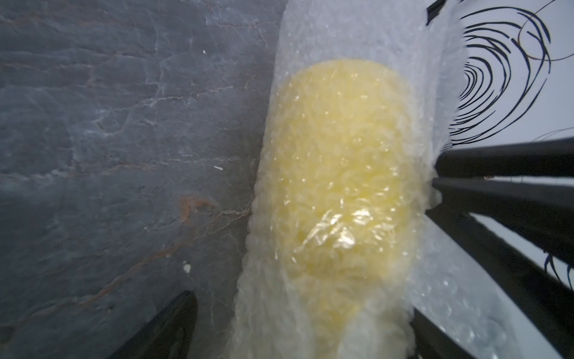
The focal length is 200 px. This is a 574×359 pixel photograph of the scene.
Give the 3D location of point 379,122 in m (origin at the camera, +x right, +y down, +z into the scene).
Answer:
(0.036, -0.020, 0.077)

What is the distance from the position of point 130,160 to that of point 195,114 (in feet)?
0.13

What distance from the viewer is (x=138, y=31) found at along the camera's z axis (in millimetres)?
102

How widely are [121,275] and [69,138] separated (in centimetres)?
5.6

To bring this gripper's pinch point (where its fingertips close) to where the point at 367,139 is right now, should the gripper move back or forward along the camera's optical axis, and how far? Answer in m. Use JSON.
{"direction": "back", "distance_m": 0.020}

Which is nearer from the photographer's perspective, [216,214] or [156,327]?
[156,327]

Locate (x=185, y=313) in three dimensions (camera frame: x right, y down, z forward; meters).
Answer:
(-0.041, 0.052, 0.083)

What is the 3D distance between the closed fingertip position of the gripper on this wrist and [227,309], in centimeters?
3.4

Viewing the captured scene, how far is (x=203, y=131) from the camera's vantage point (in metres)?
0.11

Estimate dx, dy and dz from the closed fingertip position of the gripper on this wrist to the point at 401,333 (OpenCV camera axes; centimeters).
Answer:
(4.0, -0.1, -2.7)

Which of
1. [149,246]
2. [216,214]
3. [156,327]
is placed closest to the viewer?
[156,327]

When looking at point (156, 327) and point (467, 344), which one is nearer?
point (156, 327)

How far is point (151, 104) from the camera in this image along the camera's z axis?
0.329ft

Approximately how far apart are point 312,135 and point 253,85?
82mm

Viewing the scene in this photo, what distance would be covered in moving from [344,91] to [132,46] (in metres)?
0.10

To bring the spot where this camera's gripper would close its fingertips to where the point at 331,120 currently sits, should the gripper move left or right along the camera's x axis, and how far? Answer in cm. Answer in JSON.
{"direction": "right", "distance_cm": 1.8}

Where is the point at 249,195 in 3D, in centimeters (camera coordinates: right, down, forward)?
(-2.2, 0.9, 12.4)

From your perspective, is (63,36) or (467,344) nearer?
(63,36)

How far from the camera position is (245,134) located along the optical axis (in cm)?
13.0

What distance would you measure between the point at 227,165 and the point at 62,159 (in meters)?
0.07

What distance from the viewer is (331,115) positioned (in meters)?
0.08

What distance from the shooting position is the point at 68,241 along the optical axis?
0.247 feet

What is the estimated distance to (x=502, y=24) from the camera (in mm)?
490

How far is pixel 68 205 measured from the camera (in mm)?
77

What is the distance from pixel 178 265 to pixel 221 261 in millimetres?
21

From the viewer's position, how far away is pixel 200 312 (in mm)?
97

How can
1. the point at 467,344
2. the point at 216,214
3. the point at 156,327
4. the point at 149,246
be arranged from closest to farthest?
1. the point at 156,327
2. the point at 149,246
3. the point at 216,214
4. the point at 467,344
